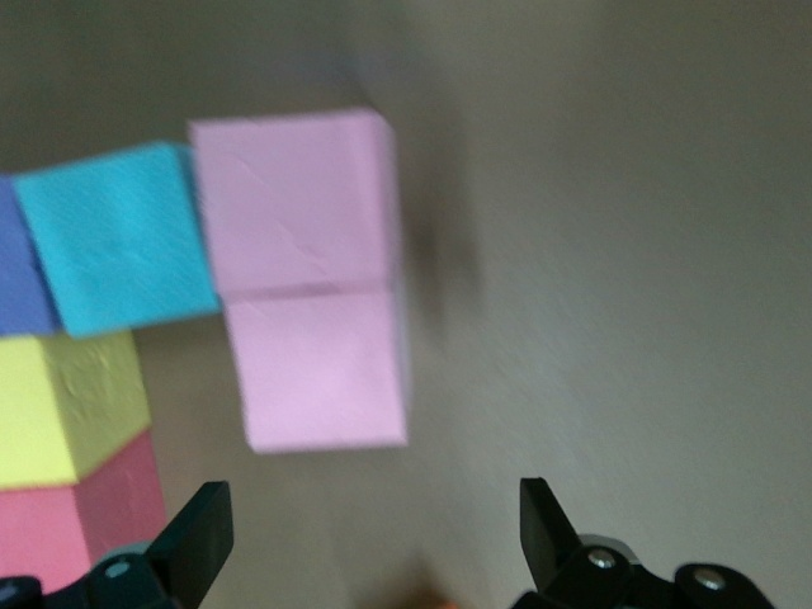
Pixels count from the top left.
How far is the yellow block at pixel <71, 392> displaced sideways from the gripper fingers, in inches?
5 inches left
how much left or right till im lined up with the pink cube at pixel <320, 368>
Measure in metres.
0.02 metres left
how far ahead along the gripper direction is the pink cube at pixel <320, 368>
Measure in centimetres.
around 2 centimetres
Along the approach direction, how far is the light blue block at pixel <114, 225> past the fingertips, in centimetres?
around 2 centimetres
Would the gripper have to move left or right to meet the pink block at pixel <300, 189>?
left
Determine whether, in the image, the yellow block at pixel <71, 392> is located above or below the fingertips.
above
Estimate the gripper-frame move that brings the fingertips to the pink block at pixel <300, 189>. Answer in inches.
1 inch left, 4 inches up, 1 inch forward
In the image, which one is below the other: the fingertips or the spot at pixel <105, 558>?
the spot at pixel <105, 558>
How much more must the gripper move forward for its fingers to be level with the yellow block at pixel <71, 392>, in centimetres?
around 4 centimetres
